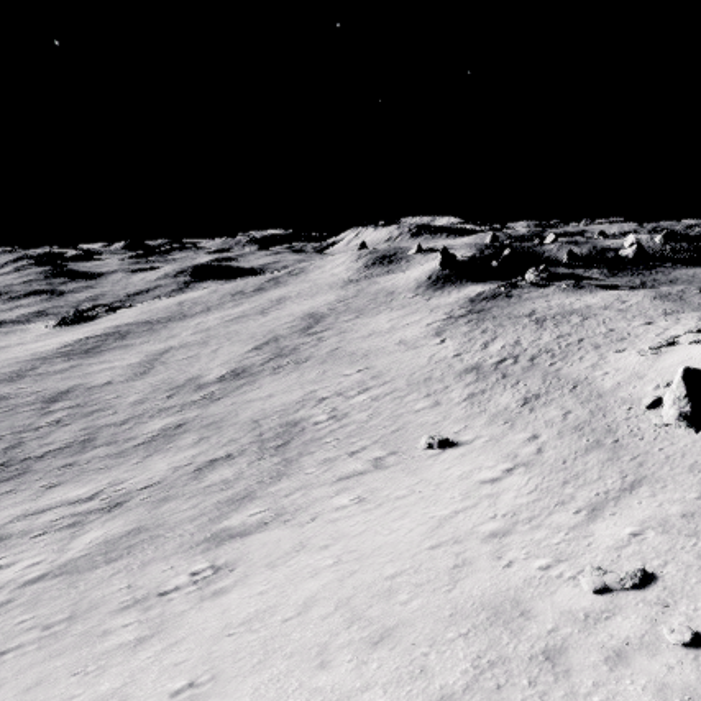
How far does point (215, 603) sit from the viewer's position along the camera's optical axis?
1433cm

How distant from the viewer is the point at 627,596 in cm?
1097

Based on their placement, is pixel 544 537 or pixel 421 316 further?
pixel 421 316

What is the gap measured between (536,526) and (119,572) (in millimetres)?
13565

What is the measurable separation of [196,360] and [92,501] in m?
30.0

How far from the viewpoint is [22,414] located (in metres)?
41.5

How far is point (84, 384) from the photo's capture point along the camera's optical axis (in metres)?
50.0

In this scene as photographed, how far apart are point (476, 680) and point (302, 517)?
11.1 meters

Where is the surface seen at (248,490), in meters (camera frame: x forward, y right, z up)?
(24.26, -4.70, -6.37)

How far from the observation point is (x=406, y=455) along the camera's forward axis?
24.7 metres

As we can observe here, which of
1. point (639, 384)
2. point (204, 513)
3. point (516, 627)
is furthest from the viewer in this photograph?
point (639, 384)

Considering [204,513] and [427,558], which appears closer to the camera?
[427,558]

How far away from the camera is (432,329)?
166ft

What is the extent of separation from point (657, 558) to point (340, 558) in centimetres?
803

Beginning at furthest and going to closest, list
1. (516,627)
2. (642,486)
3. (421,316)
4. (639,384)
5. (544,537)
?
(421,316) → (639,384) → (642,486) → (544,537) → (516,627)

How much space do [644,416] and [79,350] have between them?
67.1 meters

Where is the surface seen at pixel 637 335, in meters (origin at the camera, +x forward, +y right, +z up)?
(35.74, 19.11, 1.02)

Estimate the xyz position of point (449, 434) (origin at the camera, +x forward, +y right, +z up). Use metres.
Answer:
(26.32, 4.80, -4.10)

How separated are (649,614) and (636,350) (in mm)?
24678

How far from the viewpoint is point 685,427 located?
66.3ft

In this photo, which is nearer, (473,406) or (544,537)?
(544,537)

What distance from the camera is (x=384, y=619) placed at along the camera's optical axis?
11845 millimetres

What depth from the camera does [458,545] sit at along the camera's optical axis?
49.1 ft
